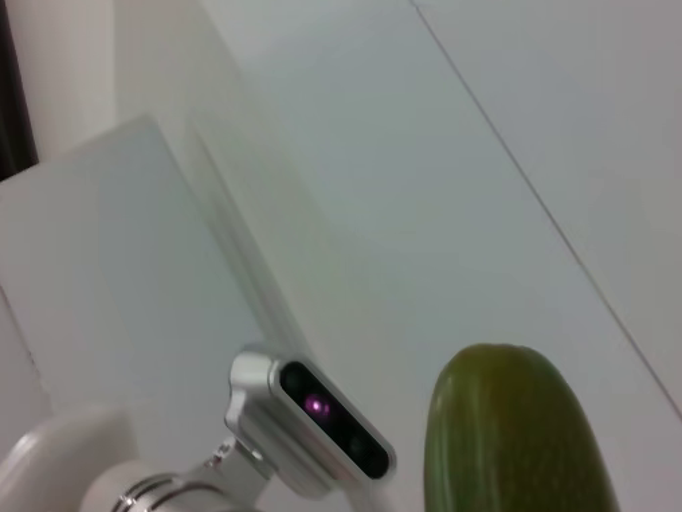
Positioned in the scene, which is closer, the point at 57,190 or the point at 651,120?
the point at 651,120

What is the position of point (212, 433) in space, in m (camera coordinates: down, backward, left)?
(0.260, -1.200, 0.188)

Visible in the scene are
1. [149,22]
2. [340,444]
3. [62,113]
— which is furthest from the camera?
[62,113]

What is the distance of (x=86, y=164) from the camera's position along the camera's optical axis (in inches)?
50.55

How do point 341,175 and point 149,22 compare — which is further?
point 149,22

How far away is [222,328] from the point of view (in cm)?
122.0

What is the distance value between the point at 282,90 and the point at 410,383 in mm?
340

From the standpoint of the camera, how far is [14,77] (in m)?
2.175

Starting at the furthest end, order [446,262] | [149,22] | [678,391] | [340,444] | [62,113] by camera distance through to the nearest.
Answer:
1. [62,113]
2. [149,22]
3. [446,262]
4. [678,391]
5. [340,444]

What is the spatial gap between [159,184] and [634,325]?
0.878 m

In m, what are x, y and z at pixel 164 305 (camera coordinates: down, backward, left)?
(0.075, -1.237, 0.268)

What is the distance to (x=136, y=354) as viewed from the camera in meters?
1.232

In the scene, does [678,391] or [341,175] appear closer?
[678,391]

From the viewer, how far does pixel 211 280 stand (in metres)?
1.233

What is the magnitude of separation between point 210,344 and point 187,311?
0.206 ft

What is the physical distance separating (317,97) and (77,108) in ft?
3.401

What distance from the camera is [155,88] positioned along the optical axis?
1199mm

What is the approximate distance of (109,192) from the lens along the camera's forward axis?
4.175 feet

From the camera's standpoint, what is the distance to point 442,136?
0.637m

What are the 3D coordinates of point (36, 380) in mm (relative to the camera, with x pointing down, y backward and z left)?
(190, -1247, 462)

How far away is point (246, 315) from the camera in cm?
121.8

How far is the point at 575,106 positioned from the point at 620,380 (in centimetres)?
20.3

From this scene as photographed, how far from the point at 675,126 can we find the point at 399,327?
1.444 ft
